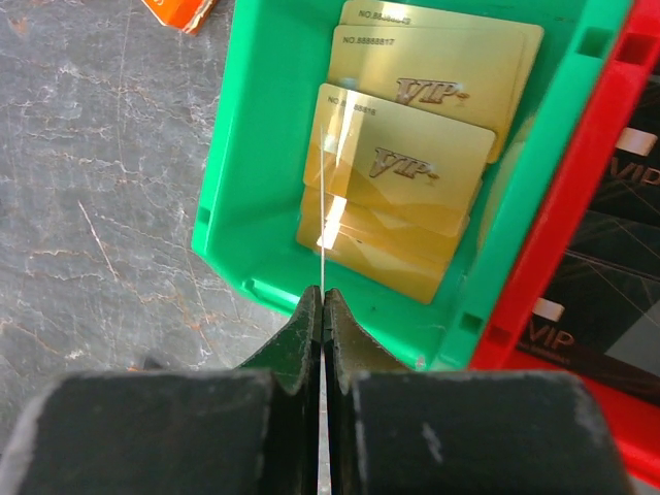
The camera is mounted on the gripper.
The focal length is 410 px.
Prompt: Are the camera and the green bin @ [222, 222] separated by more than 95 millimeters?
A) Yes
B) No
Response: A)

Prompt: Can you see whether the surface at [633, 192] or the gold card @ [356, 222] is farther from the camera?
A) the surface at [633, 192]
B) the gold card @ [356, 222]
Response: B)

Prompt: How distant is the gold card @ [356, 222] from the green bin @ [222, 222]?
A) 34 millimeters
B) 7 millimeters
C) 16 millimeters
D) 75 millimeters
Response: D)

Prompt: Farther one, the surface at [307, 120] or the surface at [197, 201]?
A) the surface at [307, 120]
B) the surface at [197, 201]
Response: B)

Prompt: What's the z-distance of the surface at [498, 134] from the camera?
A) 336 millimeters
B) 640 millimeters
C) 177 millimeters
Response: C)

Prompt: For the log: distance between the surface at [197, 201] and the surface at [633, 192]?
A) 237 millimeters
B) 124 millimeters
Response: A)

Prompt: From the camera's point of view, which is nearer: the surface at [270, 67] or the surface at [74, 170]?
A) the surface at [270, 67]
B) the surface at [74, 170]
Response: A)

